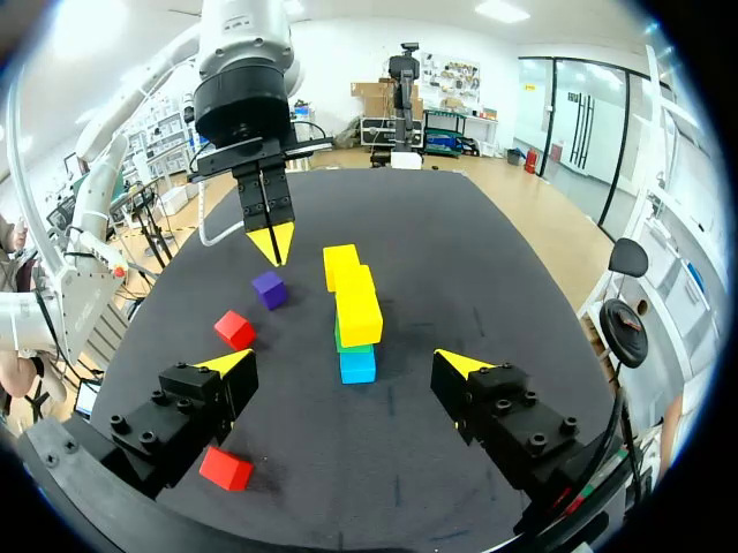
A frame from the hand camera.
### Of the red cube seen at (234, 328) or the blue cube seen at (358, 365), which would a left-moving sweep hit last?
the red cube

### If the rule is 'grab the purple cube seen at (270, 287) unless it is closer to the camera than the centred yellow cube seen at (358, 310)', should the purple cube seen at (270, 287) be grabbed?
yes

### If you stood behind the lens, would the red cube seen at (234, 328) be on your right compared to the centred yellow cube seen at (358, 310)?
no

